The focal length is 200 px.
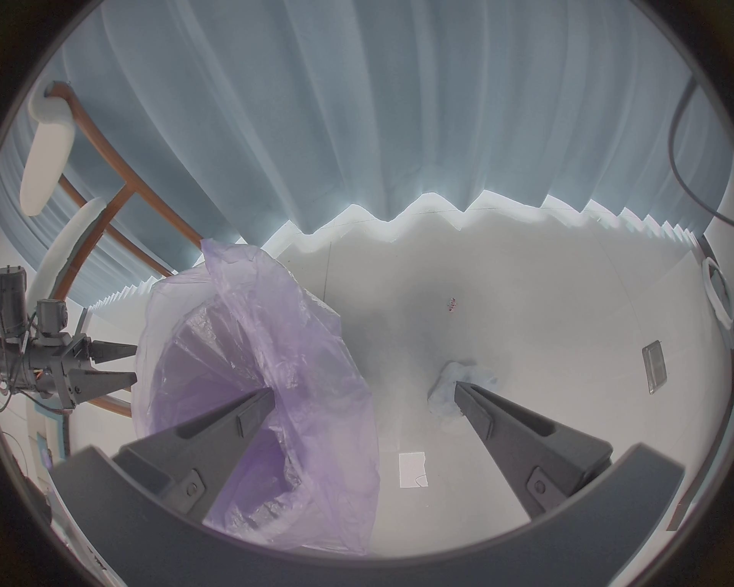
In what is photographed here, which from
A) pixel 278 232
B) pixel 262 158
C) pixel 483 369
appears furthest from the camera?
pixel 278 232

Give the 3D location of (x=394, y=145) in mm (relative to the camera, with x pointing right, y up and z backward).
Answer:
(57, 300, -341)

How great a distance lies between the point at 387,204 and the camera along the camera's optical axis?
0.433 m

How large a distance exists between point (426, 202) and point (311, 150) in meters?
0.328

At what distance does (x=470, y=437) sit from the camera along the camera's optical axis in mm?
257

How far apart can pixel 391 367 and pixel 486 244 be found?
13.90 inches

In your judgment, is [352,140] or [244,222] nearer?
[352,140]

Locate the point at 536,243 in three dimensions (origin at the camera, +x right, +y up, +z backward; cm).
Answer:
(42.7, 12.9, -39.5)

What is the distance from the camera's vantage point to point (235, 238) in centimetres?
50.2

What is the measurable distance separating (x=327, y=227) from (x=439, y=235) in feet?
0.967

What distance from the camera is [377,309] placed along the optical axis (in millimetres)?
396

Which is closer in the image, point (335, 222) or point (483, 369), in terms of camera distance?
point (483, 369)

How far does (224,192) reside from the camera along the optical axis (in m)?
0.392

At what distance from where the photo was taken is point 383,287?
0.411 m

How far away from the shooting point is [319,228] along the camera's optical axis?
525 millimetres

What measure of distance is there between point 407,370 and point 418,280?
0.598 ft

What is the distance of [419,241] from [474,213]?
189 mm

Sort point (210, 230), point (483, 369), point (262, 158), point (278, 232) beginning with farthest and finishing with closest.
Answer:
point (278, 232)
point (210, 230)
point (262, 158)
point (483, 369)

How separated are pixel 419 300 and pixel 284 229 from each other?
443mm

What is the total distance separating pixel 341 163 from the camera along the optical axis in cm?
41.1

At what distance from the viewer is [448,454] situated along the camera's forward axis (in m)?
0.251

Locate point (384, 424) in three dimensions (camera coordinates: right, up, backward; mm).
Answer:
(32, -220, -302)

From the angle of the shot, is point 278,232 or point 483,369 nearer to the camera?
point 483,369
